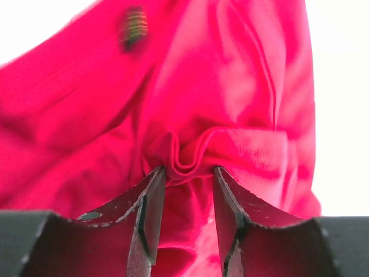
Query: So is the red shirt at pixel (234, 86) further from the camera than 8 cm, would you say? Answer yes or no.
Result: yes
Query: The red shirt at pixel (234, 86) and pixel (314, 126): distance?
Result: about 10.1 cm
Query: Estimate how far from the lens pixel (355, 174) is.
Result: about 29.6 cm
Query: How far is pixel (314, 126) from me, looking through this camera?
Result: about 20.7 cm
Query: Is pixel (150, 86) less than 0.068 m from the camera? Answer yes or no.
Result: no
